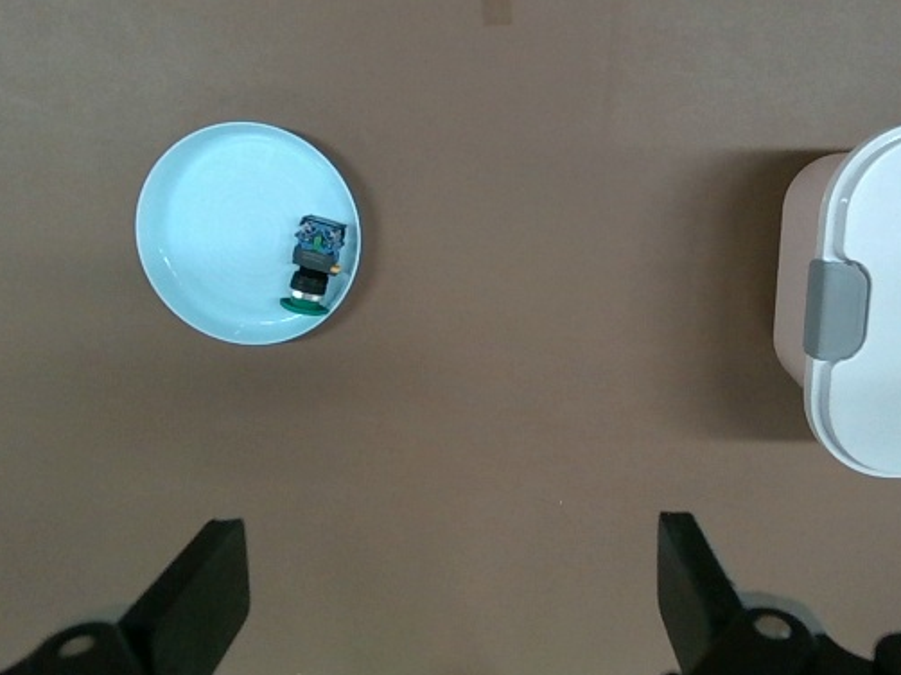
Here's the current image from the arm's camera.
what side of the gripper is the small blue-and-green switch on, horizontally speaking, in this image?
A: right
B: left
B
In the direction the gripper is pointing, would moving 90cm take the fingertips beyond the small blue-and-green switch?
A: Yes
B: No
A
